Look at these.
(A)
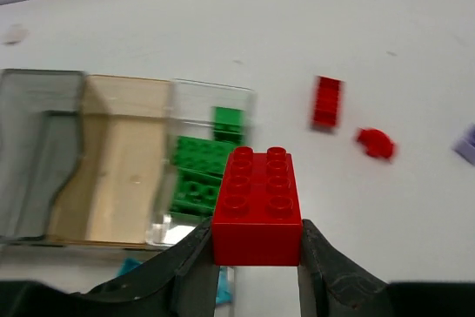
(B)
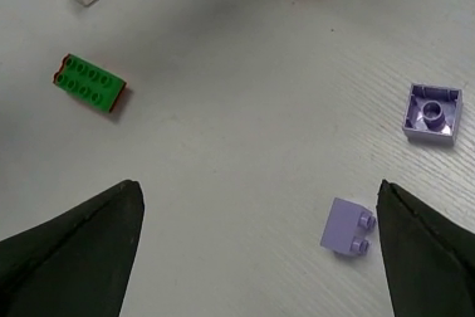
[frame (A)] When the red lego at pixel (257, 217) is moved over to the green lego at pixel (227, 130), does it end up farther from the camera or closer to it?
farther
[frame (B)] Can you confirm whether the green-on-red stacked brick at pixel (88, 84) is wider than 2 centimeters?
yes
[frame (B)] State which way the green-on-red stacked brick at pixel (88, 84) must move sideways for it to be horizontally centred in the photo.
right
